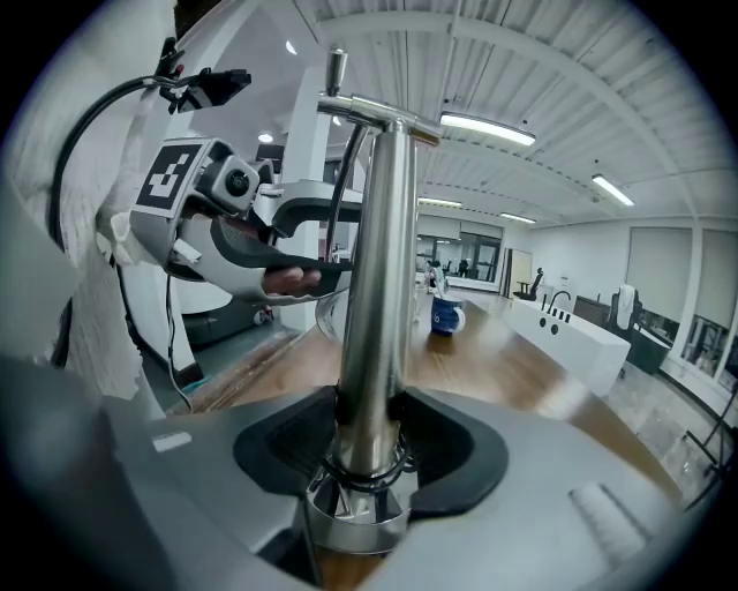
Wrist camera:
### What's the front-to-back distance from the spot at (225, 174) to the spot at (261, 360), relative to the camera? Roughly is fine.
17 cm

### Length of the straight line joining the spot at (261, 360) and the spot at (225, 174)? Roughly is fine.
27 cm

